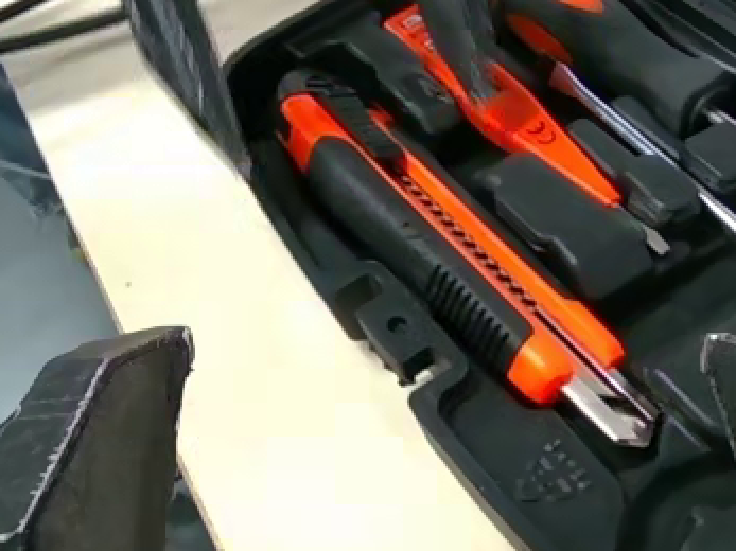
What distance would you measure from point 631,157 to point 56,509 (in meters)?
0.197

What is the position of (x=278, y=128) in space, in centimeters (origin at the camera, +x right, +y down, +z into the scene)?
(-2.6, -4.3, 25.4)

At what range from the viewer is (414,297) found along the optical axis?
0.692ft

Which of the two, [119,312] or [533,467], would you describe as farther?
[119,312]

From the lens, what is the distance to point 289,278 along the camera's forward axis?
0.246 meters

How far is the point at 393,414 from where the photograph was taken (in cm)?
21.2

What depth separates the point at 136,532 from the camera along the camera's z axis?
0.078m

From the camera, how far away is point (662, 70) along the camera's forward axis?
23.8cm

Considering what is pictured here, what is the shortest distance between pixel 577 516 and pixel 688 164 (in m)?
0.105

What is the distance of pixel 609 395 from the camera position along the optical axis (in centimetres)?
18.7

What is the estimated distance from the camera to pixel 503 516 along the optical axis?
16.6cm

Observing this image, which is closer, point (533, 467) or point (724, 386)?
point (724, 386)

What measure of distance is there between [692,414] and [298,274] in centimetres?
11.7

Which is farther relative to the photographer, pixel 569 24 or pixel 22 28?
pixel 22 28

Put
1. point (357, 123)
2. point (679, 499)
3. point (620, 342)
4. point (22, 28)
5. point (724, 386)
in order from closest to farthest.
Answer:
point (724, 386), point (679, 499), point (620, 342), point (357, 123), point (22, 28)

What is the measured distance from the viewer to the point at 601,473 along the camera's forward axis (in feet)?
0.568

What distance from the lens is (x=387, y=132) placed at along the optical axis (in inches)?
9.68

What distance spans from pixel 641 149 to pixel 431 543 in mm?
120

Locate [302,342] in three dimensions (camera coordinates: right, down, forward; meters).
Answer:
(-0.018, 0.018, 0.231)

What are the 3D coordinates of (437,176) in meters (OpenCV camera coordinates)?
(0.019, -0.027, 0.231)

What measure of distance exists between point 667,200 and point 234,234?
0.413 ft

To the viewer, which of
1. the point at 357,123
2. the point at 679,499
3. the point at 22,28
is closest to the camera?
the point at 679,499

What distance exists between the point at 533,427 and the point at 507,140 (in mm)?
93
